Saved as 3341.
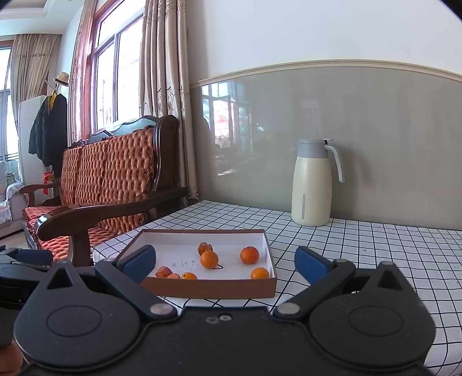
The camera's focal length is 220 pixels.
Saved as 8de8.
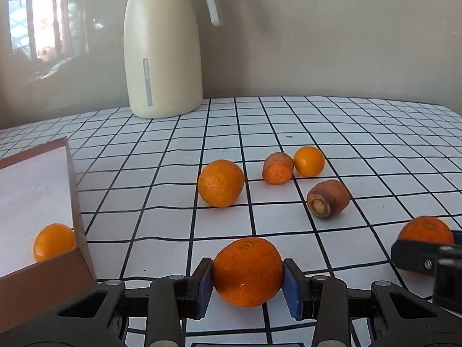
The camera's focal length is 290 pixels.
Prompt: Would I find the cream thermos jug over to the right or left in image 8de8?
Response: Left

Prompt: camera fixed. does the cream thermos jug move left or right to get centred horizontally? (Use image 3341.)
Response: Left

